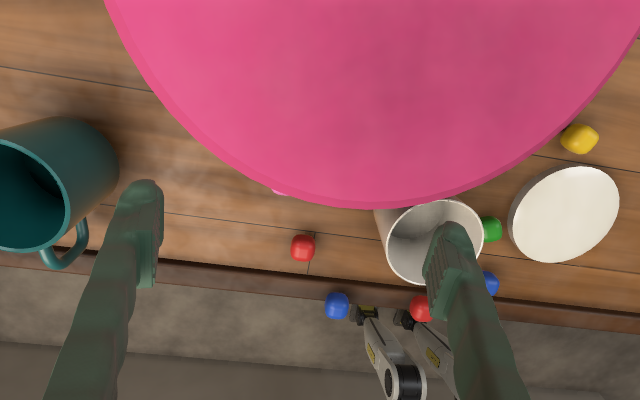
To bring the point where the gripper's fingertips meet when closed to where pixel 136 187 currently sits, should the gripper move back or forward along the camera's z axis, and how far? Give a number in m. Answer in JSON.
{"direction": "back", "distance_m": 0.026}

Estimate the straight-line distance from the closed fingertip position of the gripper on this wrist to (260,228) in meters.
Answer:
0.26

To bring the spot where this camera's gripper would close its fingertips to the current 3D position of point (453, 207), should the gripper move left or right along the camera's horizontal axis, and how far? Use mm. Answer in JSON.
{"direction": "right", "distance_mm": 151}

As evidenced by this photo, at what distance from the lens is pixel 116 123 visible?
1.206 ft

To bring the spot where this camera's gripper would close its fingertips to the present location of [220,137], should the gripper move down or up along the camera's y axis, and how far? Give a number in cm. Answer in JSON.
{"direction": "up", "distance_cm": 6.0}

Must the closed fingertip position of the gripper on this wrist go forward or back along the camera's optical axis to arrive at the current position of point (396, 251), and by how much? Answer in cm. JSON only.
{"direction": "forward", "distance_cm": 21.8}

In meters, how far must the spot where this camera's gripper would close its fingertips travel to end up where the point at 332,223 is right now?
0.25

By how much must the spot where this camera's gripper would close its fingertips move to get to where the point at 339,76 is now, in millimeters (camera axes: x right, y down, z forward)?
(22, -100, 76)

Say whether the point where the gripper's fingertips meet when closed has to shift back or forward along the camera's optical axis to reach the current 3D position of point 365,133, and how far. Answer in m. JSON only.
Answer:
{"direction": "forward", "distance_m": 0.092}

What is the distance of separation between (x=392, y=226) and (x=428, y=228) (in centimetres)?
11.4

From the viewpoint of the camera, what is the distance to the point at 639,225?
1.472ft

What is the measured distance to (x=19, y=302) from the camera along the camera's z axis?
1385 mm

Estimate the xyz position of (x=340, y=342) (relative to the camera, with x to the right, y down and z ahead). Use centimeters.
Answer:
(8.7, 60.3, 154.8)

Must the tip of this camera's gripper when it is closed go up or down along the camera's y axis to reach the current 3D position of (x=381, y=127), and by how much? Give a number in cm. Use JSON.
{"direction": "up", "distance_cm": 6.8}

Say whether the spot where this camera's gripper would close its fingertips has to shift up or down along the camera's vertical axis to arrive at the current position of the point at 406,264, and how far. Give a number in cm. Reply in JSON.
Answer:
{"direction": "down", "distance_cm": 5.2}

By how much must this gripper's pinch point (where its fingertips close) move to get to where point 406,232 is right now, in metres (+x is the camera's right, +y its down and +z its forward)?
(0.109, 0.023, 0.249)

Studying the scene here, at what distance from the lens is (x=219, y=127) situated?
0.856ft

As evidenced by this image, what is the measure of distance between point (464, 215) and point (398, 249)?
0.258 feet

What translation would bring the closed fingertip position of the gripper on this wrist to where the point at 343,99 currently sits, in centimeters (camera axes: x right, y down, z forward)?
(2.5, -8.5, 8.2)
